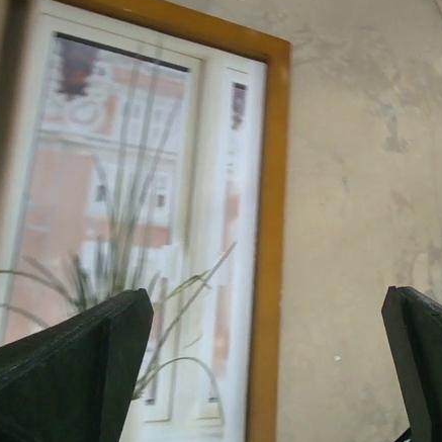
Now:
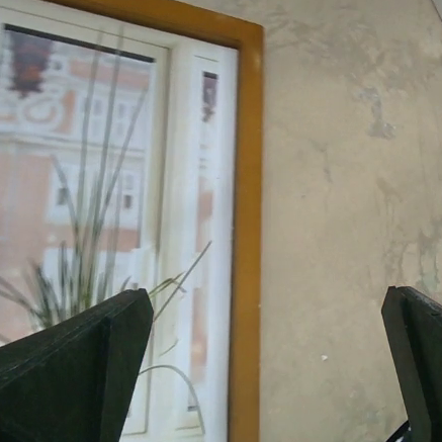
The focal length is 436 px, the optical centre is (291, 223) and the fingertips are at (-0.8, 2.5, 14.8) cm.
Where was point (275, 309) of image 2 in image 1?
[294, 309]
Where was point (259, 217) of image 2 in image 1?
[281, 221]
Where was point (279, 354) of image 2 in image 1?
[296, 352]
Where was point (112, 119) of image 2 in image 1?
[150, 123]
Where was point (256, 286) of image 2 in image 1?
[277, 286]
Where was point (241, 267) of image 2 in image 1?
[263, 268]
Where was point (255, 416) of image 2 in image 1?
[272, 411]
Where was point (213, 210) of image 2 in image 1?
[239, 213]
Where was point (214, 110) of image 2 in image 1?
[243, 119]
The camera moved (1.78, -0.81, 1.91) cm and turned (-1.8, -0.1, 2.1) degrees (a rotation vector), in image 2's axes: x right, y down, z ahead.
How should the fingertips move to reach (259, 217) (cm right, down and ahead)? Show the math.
Same point in image 1: (281, 221)
Lens distortion: small
Without the rotation = (281, 221) rotated by (1.8, 0.1, -2.1) degrees = (281, 208)
Parallax in x = 281 - 259 = 22 px
Pixels from centre = 281 - 291 = -10 px
Depth = (focal length * move right - pixels from centre * move ahead) / parallax = (436 * 1.78 - (-10) * 1.91) / 22 = (776.08 - (-19.1)) / 22 = 795.18 / 22 = 36.1 cm
Right of the camera = (x - centre x) * depth / focal length = (259 - 291) * 36.1 / 436 = -2.6 cm
Down from the camera = (y - centre y) * depth / focal length = (217 - 223) * 36.1 / 436 = -0.5 cm
Offset = (right, down, depth) - fingertips = (-2.6, -0.5, 36.1) - (-0.8, 2.5, 14.8) = (-1.8, -3.0, 21.3) cm
Between the fingers? no
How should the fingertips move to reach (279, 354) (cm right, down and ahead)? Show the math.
Same point in image 1: (296, 352)
Lens distortion: small
Without the rotation = (296, 352) rotated by (1.8, 0.1, -2.1) degrees = (301, 337)
Parallax in x = 301 - 279 = 22 px
Pixels from centre = 301 - 291 = 10 px
Depth = (focal length * move right - pixels from centre * move ahead) / parallax = (436 * 1.78 - 10 * 1.91) / 22 = (776.08 - 19.1) / 22 = 756.98 / 22 = 34.4 cm
Right of the camera = (x - centre x) * depth / focal length = (279 - 291) * 34.4 / 436 = -0.9 cm
Down from the camera = (y - centre y) * depth / focal length = (354 - 223) * 34.4 / 436 = 10.3 cm
Offset = (right, down, depth) - fingertips = (-0.9, 10.3, 34.4) - (-0.8, 2.5, 14.8) = (-0.1, 7.8, 19.6) cm
Between the fingers? no
